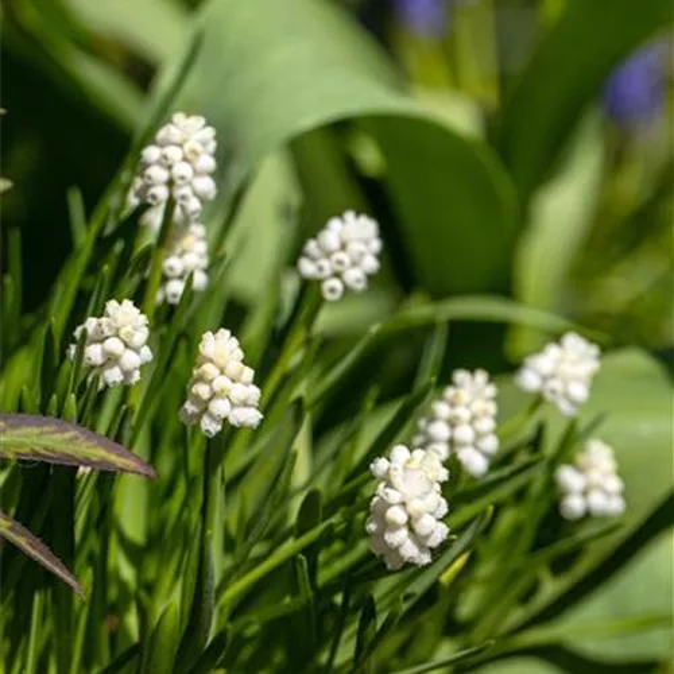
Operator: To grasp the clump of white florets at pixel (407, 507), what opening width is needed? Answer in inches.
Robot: Approximately 0.7in.
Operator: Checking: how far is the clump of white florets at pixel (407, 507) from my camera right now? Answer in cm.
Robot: The camera is 56.2cm from the clump of white florets at pixel (407, 507).
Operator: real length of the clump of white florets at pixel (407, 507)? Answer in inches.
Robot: Best guess, 1.1in.
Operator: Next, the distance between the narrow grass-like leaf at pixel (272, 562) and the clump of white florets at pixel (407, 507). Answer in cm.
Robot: It's about 7.3cm.
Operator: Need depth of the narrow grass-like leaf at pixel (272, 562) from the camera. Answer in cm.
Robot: About 62.3cm.
